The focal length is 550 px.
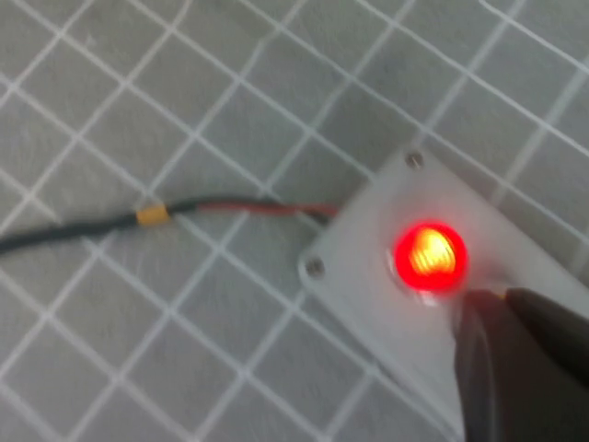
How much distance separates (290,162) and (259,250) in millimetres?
52

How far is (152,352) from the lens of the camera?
0.286 m

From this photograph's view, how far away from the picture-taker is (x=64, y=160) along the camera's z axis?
312 millimetres

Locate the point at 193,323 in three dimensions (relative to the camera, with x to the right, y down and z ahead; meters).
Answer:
(-0.048, 0.050, 0.288)

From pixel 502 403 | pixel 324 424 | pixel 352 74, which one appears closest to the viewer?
pixel 502 403

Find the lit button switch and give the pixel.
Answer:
(431, 256)

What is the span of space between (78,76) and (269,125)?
0.115 m

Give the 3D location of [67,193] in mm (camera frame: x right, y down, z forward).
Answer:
(-121, -18, 308)

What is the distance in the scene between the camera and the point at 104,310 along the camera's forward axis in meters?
0.292

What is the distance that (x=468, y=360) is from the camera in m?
0.109

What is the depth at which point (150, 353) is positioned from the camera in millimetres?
286

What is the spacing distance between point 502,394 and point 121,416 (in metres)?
0.244

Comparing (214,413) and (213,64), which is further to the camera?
(213,64)

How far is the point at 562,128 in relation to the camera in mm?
302

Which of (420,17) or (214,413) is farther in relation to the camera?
(420,17)

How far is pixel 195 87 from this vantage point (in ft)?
1.043

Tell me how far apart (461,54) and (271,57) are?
0.107 metres

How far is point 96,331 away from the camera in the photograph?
0.290 metres
